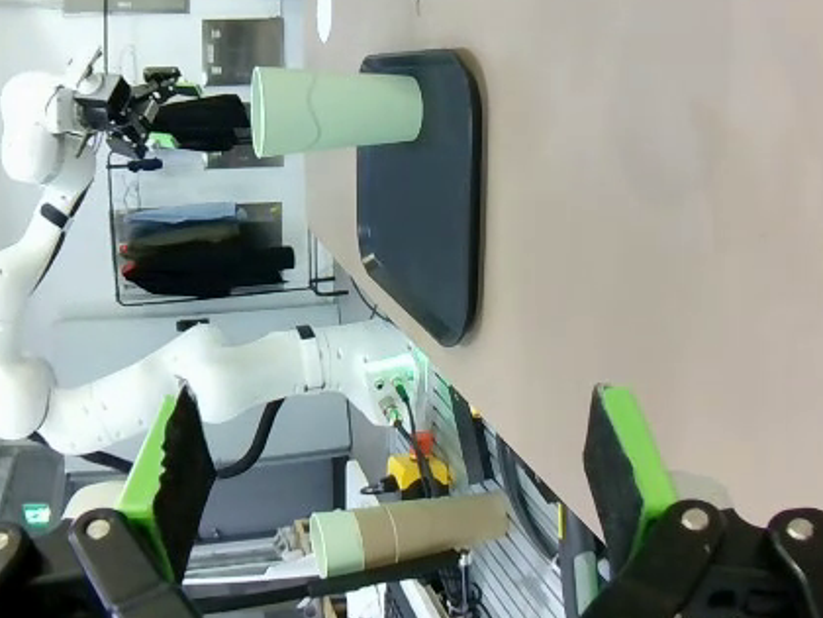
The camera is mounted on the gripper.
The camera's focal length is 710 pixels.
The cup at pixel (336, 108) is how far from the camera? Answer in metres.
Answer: 0.649 metres.
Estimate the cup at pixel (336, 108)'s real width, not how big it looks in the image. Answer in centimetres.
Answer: 7.2 centimetres.
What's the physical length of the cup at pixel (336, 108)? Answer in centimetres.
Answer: 16.5 centimetres.
